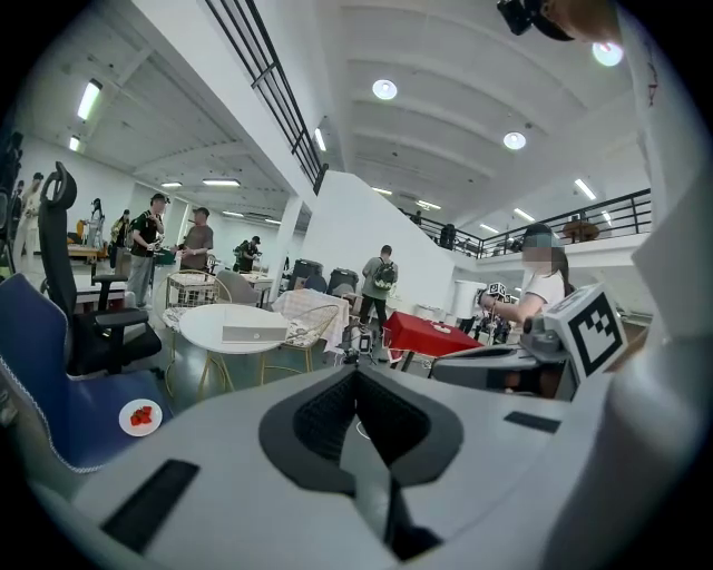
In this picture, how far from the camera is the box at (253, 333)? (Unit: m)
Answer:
About 0.55 meters.
